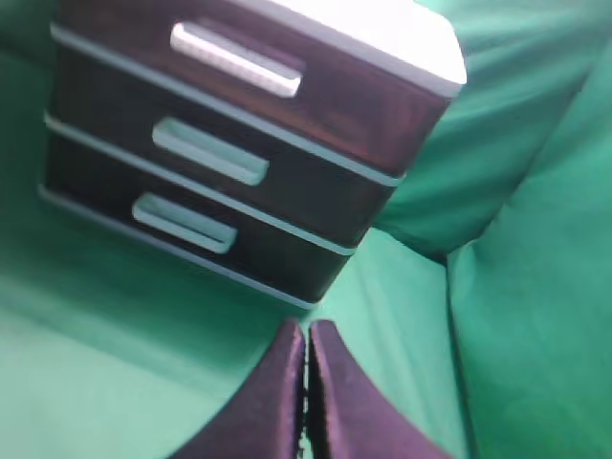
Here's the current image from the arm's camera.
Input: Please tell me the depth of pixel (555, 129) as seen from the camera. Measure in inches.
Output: ~22.6 in
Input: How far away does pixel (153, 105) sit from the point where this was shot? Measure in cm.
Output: ~41.5 cm
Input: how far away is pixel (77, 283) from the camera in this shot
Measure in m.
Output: ~0.437 m
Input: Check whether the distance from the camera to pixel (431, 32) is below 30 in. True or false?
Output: true
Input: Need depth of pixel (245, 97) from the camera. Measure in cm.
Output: ~39.0 cm
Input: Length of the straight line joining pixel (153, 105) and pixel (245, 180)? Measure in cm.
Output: ~10.3 cm
